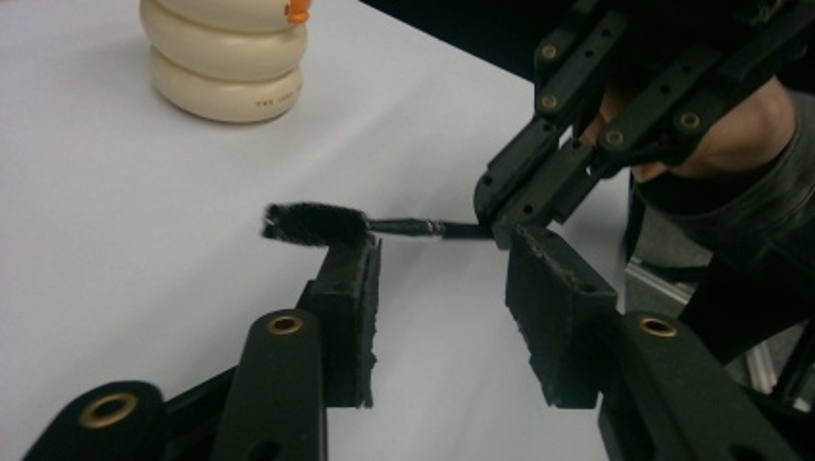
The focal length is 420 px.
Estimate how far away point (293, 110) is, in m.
0.32
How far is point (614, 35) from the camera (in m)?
0.14
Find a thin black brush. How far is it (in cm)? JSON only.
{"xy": [346, 229], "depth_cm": 9.4}
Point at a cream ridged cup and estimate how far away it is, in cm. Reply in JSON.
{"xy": [225, 72], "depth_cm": 25.5}
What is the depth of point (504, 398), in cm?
20.9
